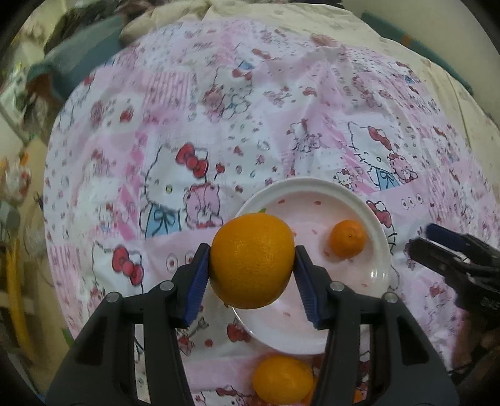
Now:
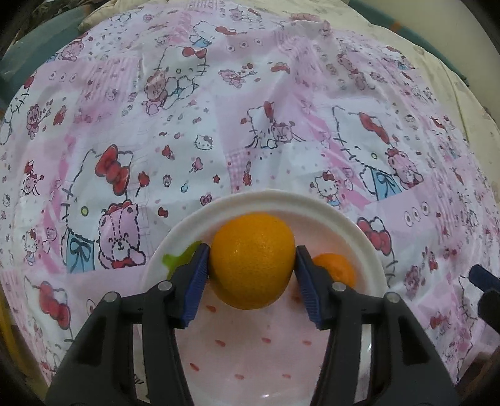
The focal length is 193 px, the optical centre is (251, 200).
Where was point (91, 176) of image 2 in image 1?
[171, 164]
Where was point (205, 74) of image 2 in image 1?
[252, 93]
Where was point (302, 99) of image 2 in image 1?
[325, 116]
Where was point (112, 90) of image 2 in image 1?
[175, 99]
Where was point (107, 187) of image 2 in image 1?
[188, 172]
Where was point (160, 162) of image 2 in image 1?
[232, 157]
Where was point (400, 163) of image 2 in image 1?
[399, 164]
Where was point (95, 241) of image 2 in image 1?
[181, 210]
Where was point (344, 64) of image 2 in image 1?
[357, 86]
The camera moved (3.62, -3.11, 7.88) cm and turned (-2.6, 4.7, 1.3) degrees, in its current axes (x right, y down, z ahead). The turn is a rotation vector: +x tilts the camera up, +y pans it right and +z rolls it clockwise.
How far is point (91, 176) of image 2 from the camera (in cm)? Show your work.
Match in image 1: (171, 164)
Lens distortion: too large to triangulate
Depth: about 14.3 cm
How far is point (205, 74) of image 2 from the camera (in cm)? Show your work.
Match in image 1: (252, 93)
Lens distortion: too large to triangulate
Depth: about 21.2 cm
